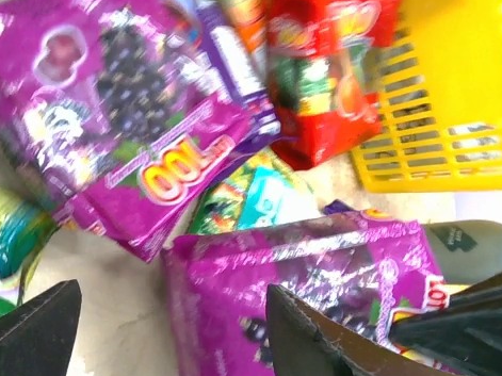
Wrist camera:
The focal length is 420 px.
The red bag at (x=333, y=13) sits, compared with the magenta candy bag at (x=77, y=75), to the right in the photo.
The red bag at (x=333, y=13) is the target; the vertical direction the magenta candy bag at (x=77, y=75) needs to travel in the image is up.
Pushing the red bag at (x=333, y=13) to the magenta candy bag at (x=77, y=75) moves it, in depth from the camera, closer
